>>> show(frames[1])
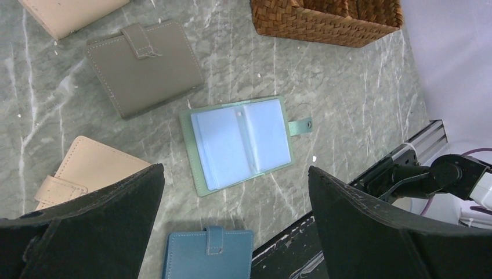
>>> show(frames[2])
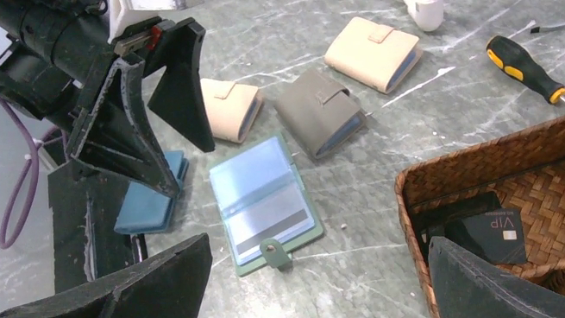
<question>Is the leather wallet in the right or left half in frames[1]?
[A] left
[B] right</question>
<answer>[A]</answer>
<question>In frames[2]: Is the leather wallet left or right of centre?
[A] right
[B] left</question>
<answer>[A]</answer>
